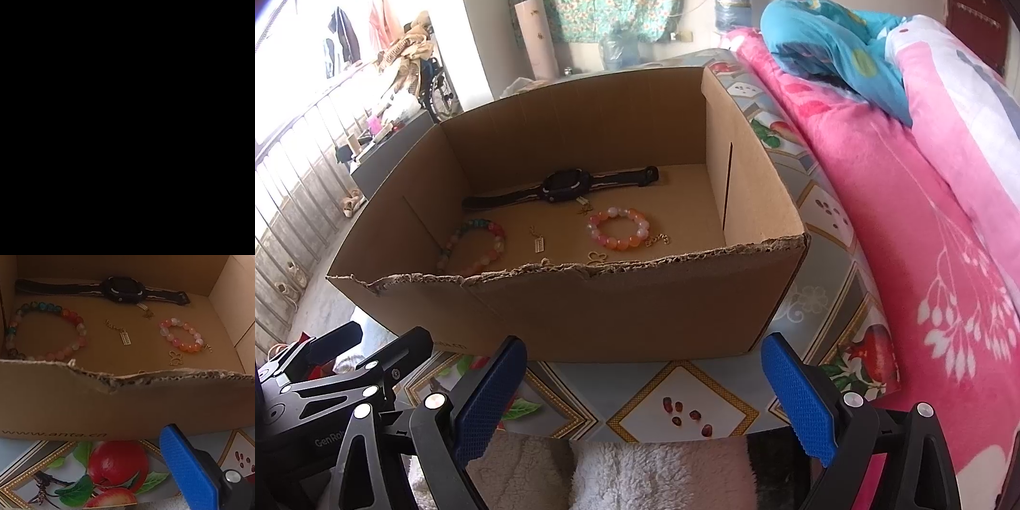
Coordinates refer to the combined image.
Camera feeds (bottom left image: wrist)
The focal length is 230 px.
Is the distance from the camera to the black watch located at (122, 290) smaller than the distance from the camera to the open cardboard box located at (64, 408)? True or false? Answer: False
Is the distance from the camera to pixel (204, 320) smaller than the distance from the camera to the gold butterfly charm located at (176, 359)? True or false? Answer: False
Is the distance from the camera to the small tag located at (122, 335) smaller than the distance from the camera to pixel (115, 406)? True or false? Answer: False
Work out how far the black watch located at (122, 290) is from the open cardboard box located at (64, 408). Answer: About 20.3cm, straight-line.
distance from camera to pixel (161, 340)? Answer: Looks like 26.4cm.
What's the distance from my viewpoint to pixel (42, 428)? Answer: Maybe 14.3cm.
